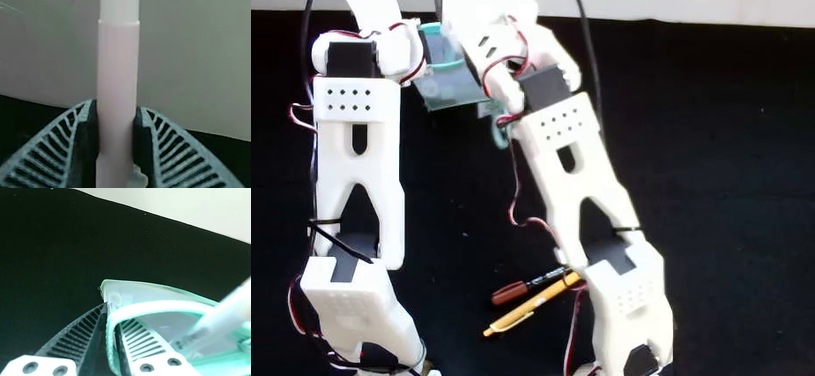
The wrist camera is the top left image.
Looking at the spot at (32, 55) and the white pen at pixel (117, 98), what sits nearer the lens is the white pen at pixel (117, 98).
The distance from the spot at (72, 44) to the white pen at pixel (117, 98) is 0.33 m.
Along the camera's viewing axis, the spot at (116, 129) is 0.13 m out.
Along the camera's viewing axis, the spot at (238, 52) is 0.33 m out.
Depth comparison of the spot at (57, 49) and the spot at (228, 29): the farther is the spot at (57, 49).
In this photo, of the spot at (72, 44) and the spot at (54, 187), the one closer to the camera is the spot at (54, 187).
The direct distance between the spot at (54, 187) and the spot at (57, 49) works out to 0.38 m.
